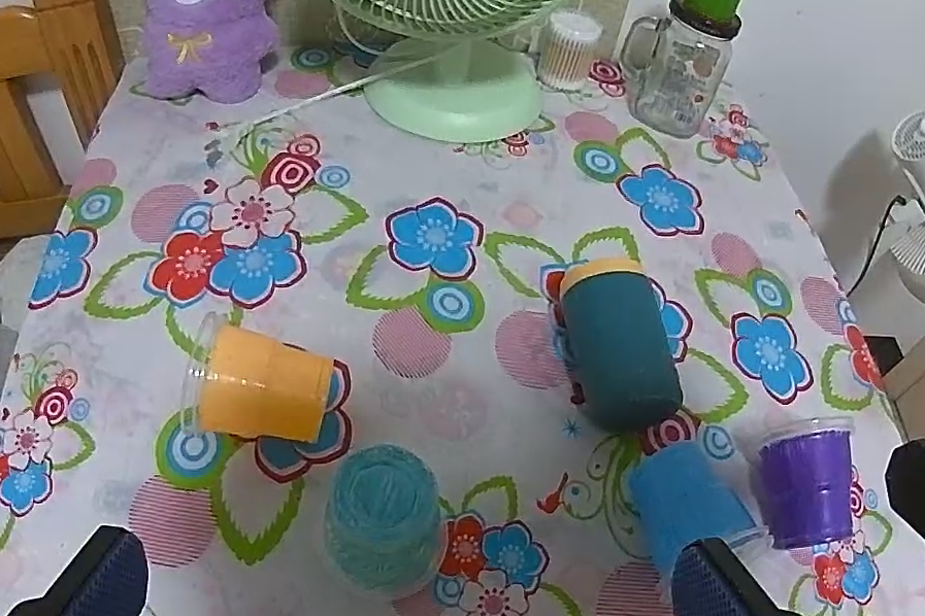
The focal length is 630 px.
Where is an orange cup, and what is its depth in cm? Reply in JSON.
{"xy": [253, 382], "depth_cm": 35.1}
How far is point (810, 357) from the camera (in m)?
0.45
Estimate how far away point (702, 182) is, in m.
0.56
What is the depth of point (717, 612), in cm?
9.1
